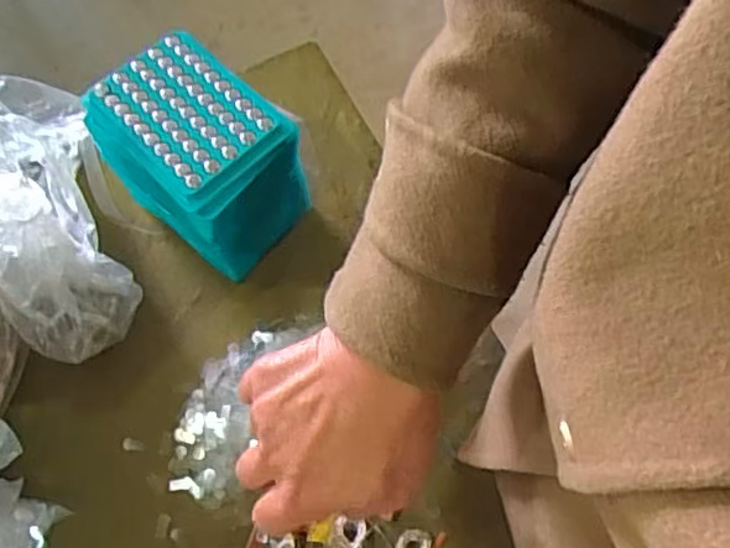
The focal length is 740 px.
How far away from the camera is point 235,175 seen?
0.489 m

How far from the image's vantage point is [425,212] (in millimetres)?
296

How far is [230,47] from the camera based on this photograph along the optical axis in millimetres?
1594

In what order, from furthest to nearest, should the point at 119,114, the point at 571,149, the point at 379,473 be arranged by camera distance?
the point at 119,114
the point at 379,473
the point at 571,149

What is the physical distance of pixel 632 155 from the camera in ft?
0.690

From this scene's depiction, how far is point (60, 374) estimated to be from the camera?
56.5cm

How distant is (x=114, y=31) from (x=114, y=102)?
4.341 feet

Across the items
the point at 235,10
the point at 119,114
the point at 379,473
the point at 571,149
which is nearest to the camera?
the point at 571,149

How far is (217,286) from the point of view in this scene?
1.978 ft

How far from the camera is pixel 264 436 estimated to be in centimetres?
35.1

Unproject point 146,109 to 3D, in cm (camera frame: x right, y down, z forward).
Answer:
(-15.0, -11.3, 50.4)

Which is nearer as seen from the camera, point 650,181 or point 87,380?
point 650,181

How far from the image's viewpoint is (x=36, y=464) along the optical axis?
1.760ft

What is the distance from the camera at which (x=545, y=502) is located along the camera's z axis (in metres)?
0.391

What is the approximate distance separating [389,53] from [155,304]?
3.592 feet

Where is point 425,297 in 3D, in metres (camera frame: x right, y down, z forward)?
(0.024, 0.010, 0.299)

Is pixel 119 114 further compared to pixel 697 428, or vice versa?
pixel 119 114

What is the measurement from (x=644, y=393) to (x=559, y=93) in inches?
5.03

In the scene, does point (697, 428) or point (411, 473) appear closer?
point (697, 428)

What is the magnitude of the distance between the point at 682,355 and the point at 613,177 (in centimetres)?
5.5

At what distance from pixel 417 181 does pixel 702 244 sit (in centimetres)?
12.3

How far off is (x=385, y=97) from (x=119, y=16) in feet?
2.175

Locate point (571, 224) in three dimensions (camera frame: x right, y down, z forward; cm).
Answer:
(6.5, -1.6, 23.7)
